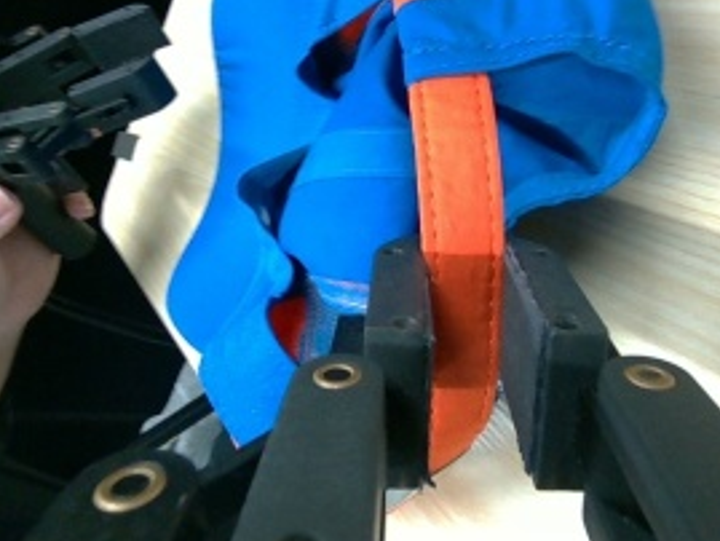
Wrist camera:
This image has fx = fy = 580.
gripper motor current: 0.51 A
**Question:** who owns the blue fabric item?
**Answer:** Can't tell from the photo.

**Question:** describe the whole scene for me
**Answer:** A black gripper has its two jaws on either side of an orange strap attached to a bright blue fabric item. The fabric lies crumpled on a pale wood-look surface. At the left, part of a hand is next to another black gripper-like device against a dark background.

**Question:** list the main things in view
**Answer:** blue fabric item, orange strap, black gripper jaws, another black gripper, a hand, light wood-look surface

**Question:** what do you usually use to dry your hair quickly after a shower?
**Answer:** A hair dryer

**Question:** Tell me the distance from the viewpoint to pixel (108, 1). I need it in centimeters. No need to be exact.
**Answer:** 107 cm

**Question:** quick check: the orange strap at (459, 156) or pixel (38, 60) closer to cam?
**Answer:** the orange strap at (459, 156)

**Question:** Distance of pixel (271, 140) from camera < 14 cm? Answer yes or no.
**Answer:** no

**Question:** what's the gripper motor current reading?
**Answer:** 0.51 A

